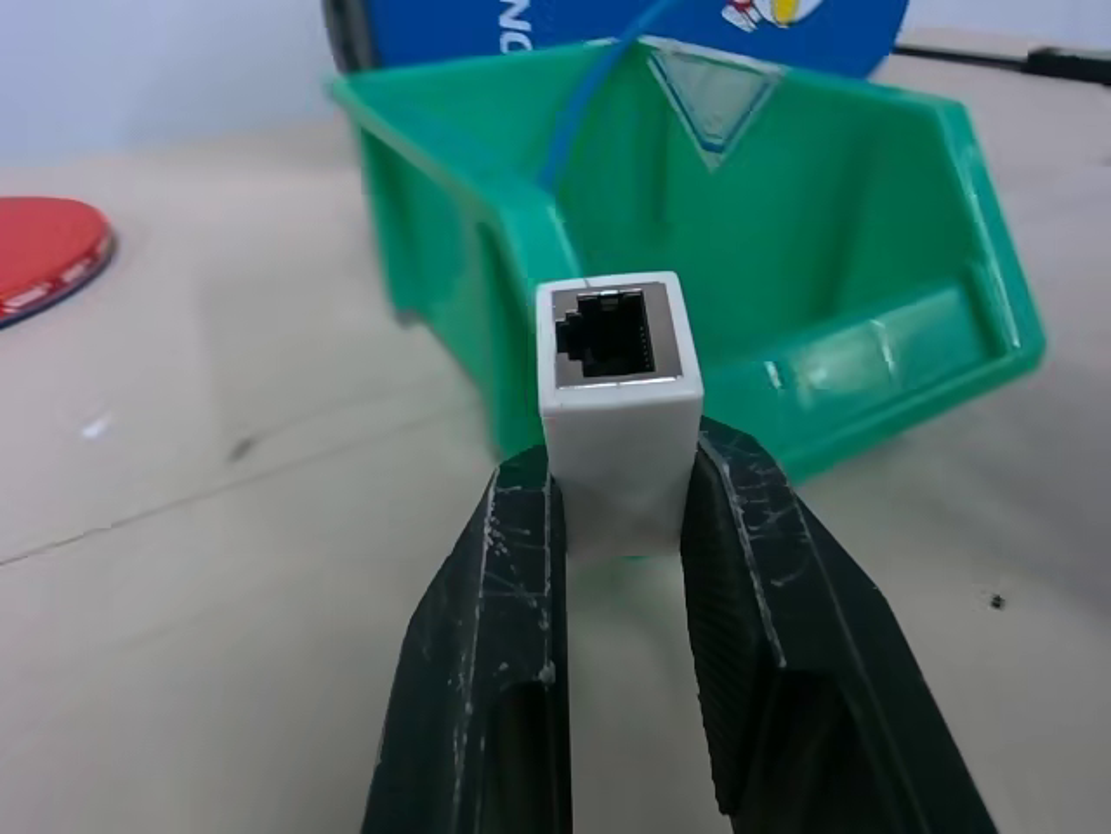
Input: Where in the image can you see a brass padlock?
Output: No brass padlock in view.
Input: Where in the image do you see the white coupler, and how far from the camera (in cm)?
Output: (617,403), 7.6 centimetres
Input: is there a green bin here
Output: Yes.
